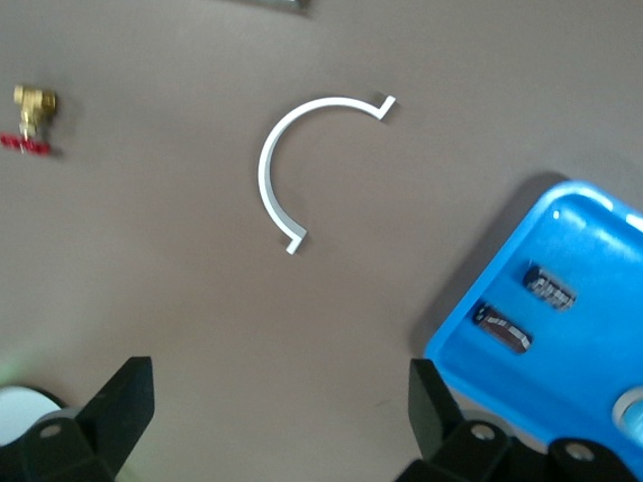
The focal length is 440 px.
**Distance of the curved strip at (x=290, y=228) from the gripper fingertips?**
32.4 cm

